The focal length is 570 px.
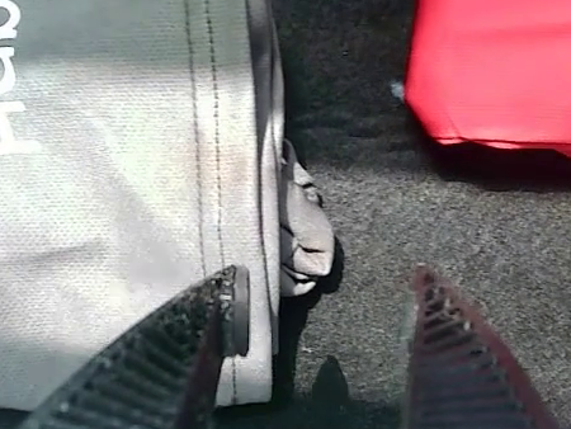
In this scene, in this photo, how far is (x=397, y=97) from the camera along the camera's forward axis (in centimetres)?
21.1

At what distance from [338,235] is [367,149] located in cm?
3.4

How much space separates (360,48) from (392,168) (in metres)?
0.045

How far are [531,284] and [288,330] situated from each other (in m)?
0.092

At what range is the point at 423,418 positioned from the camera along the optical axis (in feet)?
0.291

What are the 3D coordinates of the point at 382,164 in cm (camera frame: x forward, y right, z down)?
(21.4, 3.6, -1.9)

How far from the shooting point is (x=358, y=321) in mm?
221

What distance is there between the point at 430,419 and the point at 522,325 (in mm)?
150

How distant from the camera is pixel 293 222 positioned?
7.55 inches

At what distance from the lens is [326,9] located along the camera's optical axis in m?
0.207

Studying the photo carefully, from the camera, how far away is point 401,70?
210mm

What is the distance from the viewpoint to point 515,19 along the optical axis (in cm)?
18.2

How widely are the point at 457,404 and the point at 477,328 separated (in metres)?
0.022

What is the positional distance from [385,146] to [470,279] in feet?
0.195

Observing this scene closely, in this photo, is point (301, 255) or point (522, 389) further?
point (301, 255)

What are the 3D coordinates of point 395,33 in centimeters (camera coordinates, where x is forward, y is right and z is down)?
(20.8, 4.0, -6.6)

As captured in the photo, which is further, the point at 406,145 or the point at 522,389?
the point at 406,145

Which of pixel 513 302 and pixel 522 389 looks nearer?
pixel 522 389

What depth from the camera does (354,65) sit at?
0.210m

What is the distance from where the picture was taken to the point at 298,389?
0.224 metres

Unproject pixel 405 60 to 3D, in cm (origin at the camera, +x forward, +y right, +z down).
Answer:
(21.0, 4.4, -5.6)
